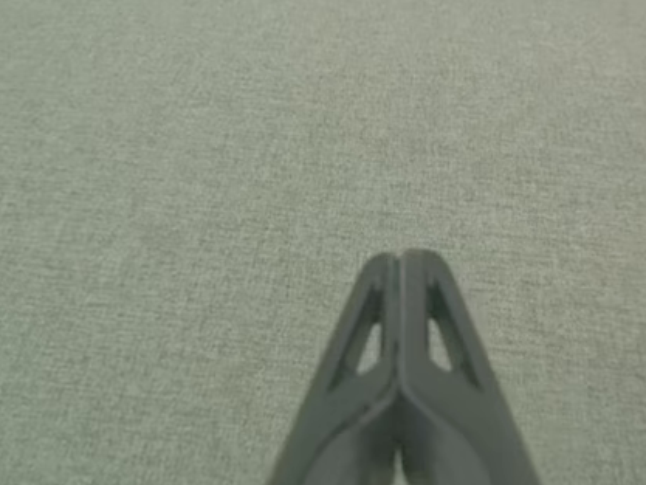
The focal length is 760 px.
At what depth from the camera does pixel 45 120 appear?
28.1 cm

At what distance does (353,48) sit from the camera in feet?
1.05

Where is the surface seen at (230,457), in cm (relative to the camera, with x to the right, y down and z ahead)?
(-2.2, 5.2, 18.5)

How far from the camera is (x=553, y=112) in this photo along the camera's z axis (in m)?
0.28

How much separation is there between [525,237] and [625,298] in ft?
0.12

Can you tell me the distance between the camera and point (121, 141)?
26.9 cm

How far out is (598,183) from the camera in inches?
9.86

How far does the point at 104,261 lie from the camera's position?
0.23 m

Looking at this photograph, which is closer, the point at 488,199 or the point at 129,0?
the point at 488,199

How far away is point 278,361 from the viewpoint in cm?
20.3

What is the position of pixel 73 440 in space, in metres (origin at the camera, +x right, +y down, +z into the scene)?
(-0.060, 0.049, 0.189)

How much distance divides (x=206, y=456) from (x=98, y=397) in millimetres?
34

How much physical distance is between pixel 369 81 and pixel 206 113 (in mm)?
65

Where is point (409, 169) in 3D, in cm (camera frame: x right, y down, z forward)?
(3.0, -2.4, 25.5)

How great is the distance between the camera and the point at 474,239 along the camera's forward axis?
0.760 feet

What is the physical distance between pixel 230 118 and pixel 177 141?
0.02 meters

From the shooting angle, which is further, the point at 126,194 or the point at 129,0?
the point at 129,0

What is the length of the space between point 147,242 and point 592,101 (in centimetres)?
17.7

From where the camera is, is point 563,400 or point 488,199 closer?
point 563,400

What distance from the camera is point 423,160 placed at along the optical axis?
25.9 centimetres

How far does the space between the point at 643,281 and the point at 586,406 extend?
0.05 metres

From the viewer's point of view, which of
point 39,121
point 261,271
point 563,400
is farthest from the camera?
point 39,121

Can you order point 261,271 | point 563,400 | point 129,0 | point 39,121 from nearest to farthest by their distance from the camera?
point 563,400
point 261,271
point 39,121
point 129,0
